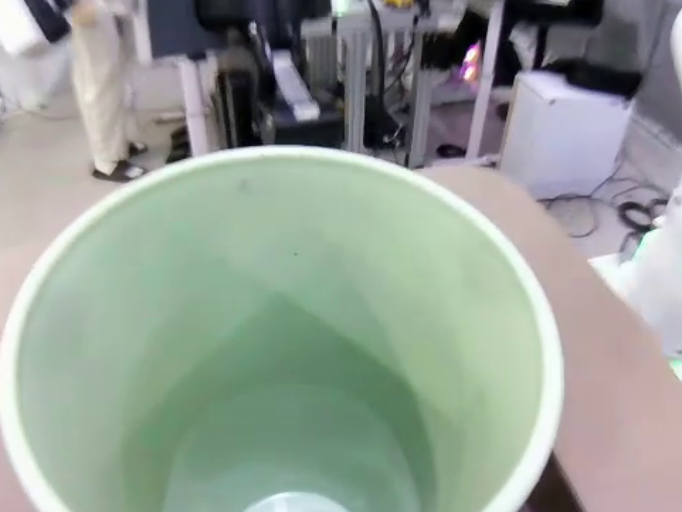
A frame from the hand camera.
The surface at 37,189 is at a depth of 2.198 m.
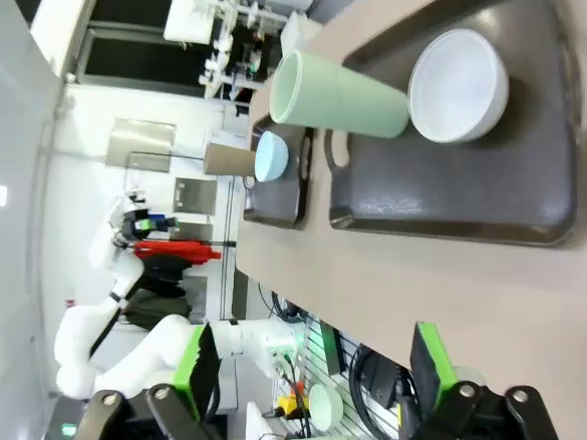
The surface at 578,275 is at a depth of 0.224 m.
